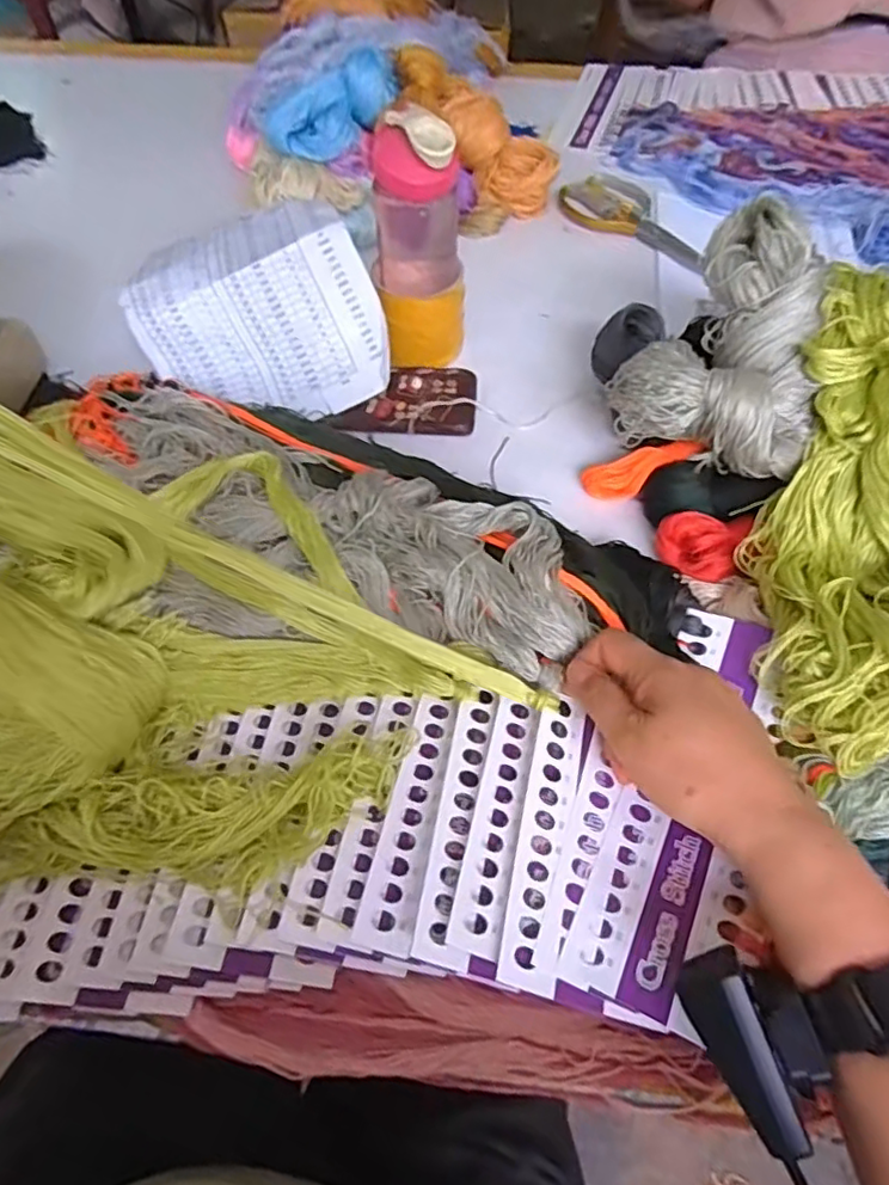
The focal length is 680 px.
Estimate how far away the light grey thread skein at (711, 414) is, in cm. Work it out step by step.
Edge pixels: (605, 392), (810, 422)
Physical span ≈ 15.0 cm
Span in pixels = √((810 − 605)² + (422 − 392)²) = 207 px
Depth = focal length × physical span / span in pixels = 680 × 15.0 / 207 = 49.3 cm
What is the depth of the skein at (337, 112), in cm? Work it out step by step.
Edge pixels: (266, 142), (396, 76)
Physical span ≈ 15.0 cm
Span in pixels = √((396 − 266)² + (142 − 76)²) = 146 px
Depth = focal length × physical span / span in pixels = 680 × 15.0 / 146 = 69.9 cm
